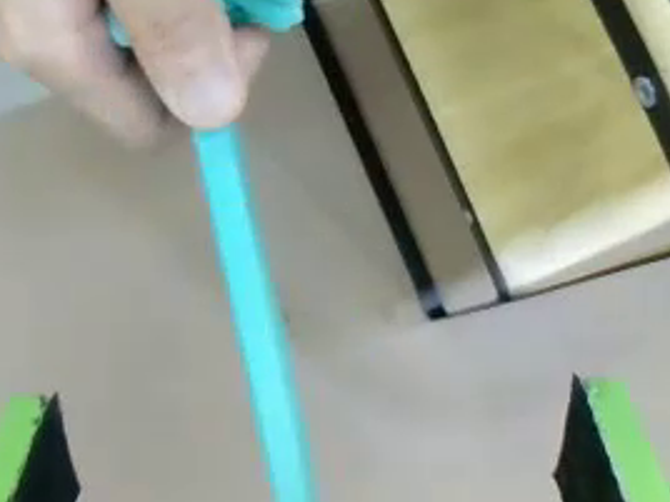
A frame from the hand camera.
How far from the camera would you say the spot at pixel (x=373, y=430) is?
511 mm
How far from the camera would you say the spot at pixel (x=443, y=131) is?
371 mm
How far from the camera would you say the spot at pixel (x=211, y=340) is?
509 mm
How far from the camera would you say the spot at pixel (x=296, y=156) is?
528 mm
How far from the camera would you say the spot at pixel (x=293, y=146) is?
529 mm
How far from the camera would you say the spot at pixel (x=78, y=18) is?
200 mm
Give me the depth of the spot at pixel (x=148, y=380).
504 mm
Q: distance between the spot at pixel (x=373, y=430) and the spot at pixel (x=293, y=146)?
171 mm
